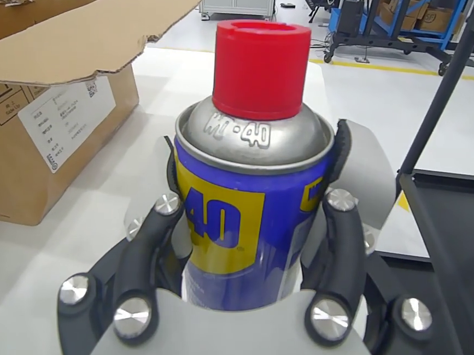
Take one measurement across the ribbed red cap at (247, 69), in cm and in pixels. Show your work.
Real size ≈ 3.1 cm
Edges: (215, 66), (305, 75)
Size in the image = √((305 - 215)² + (75 - 66)²) = 90 px
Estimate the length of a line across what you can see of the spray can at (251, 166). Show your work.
Real size ≈ 5.5 cm
Edges: (176, 160), (326, 172)
Size in the image = √((326 - 176)² + (172 - 160)²) = 150 px
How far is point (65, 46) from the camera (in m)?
0.17
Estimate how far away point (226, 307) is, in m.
0.12
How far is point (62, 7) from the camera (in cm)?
33.0
